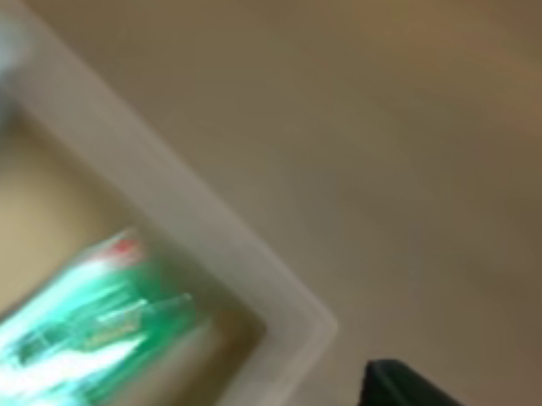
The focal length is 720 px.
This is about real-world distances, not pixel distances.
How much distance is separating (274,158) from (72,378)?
0.166 m

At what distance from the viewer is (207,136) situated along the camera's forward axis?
0.393m

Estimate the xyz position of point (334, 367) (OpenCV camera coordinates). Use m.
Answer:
(0.029, 0.082, 0.385)

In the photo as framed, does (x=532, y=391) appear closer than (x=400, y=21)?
Yes

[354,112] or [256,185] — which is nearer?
[256,185]

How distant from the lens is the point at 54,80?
36.8cm

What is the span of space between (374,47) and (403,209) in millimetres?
102

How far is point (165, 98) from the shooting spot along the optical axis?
1.280 ft

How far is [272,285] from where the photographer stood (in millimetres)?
384

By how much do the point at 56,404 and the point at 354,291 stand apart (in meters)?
0.171

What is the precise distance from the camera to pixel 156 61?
39.5 centimetres

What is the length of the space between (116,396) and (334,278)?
0.430 ft

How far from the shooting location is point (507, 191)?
1.501 feet

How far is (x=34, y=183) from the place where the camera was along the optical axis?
0.347 m

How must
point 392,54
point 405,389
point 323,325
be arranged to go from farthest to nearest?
1. point 392,54
2. point 323,325
3. point 405,389

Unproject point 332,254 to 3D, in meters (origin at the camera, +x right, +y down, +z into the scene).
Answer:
(0.030, 0.026, 0.403)

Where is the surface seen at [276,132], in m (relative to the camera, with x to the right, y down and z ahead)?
(0.002, -0.040, 0.411)

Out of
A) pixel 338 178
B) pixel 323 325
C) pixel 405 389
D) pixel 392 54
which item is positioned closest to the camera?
pixel 405 389

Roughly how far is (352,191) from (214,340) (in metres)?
0.117

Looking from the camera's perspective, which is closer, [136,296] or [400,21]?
[136,296]

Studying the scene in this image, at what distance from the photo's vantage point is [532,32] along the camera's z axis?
1.645 feet

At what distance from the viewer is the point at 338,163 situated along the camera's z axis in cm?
42.0

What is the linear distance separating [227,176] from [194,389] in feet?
0.365
